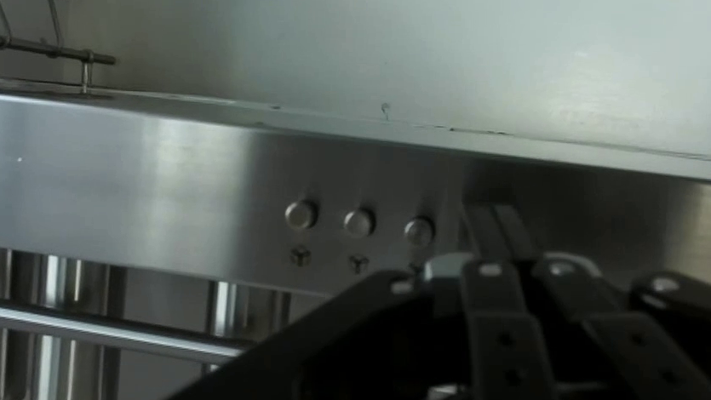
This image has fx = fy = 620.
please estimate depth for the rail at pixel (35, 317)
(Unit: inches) 9.4 inches
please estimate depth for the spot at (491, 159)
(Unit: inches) 7.0 inches
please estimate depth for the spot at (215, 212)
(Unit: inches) 7.6 inches
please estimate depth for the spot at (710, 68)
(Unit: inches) 24.2 inches
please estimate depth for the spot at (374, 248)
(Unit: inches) 7.4 inches
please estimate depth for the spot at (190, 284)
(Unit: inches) 9.4 inches
